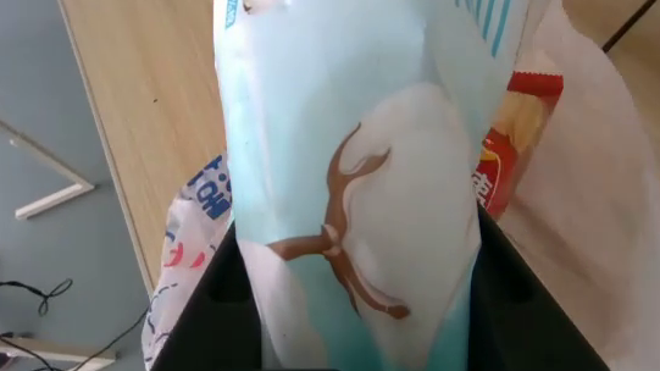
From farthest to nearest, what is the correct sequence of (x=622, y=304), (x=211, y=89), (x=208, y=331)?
(x=211, y=89), (x=622, y=304), (x=208, y=331)

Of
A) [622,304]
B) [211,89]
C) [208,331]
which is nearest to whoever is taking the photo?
[208,331]

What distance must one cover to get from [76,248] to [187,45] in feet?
4.075

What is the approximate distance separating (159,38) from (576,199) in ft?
1.261

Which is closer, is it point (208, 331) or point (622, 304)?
point (208, 331)

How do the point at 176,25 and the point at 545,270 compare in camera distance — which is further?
the point at 176,25

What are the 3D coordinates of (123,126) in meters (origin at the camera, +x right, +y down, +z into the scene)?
(-0.182, -0.052, 0.351)

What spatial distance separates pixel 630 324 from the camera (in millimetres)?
218

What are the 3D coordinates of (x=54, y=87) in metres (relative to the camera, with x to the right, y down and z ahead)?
(-1.165, -0.415, 1.670)

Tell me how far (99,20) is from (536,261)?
0.467 meters

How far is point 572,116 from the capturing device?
0.283 m

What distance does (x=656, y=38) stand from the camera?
12.16 inches

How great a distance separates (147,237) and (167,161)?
0.064 m

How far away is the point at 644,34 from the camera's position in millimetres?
312

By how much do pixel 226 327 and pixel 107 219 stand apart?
4.872 ft

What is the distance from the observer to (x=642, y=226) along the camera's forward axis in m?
0.243

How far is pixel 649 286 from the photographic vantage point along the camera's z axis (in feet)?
0.741

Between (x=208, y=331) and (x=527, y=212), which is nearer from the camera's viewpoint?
(x=208, y=331)

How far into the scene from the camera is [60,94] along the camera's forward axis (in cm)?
164.4

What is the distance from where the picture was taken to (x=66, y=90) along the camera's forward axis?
1.649 meters

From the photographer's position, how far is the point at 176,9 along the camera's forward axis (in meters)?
0.407

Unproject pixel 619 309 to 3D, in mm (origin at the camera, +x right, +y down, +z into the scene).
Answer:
(165, 71, 223)

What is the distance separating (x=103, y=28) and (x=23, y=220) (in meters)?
1.354
